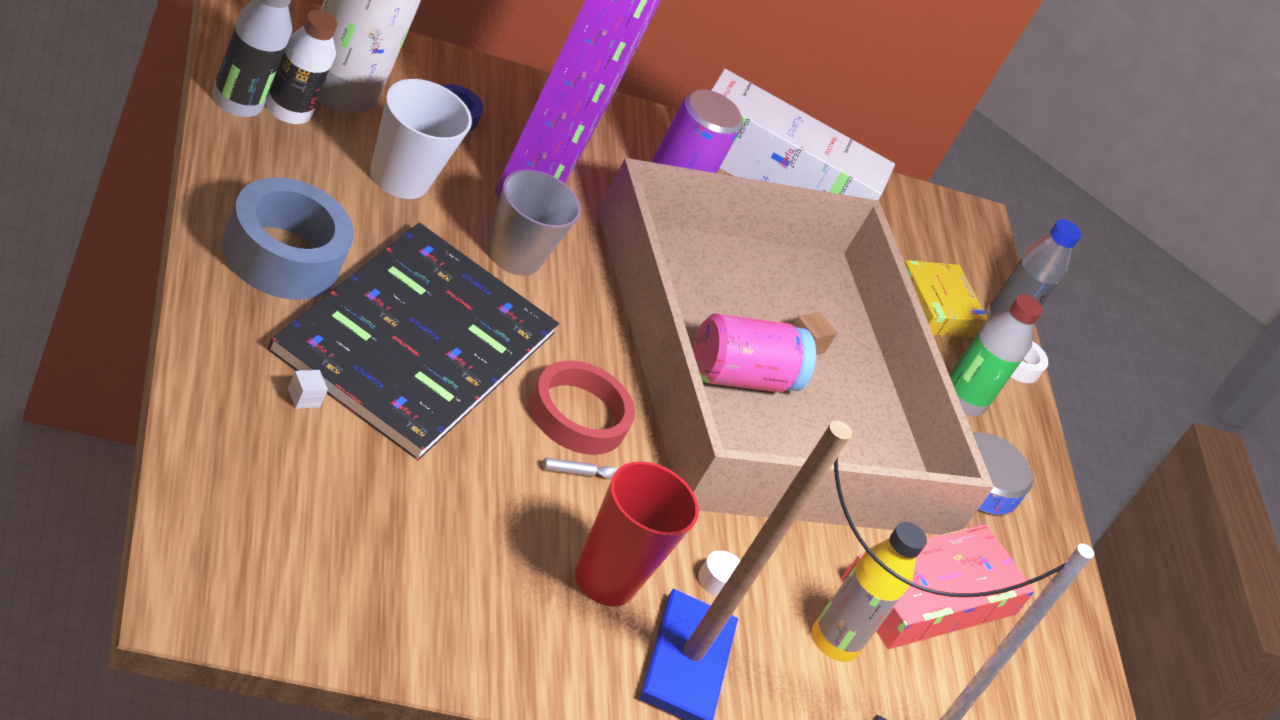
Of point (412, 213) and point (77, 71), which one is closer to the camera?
point (412, 213)

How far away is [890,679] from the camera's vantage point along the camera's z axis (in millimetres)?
2134

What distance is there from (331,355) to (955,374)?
2.238ft

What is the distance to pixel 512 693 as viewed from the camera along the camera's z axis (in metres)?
1.95

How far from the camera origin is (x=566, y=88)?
2298 millimetres

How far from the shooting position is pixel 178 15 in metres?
2.76

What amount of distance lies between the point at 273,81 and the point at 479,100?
0.23 meters

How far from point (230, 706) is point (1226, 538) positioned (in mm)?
1482

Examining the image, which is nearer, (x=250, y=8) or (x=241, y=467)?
(x=241, y=467)

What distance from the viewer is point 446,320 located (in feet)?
7.26

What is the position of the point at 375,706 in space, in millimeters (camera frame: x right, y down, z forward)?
(-212, 278, 1897)

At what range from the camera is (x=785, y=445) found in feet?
7.54

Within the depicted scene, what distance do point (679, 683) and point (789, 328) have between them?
0.45m

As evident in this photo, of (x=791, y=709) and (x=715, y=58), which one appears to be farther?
(x=715, y=58)

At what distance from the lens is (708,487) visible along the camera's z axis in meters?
2.17

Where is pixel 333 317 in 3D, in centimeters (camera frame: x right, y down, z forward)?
(-27.9, -3.9, 215.5)

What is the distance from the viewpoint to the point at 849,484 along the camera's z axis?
2208 mm

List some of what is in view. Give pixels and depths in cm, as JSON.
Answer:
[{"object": "cup", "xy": [417, 136], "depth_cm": 226.6}]
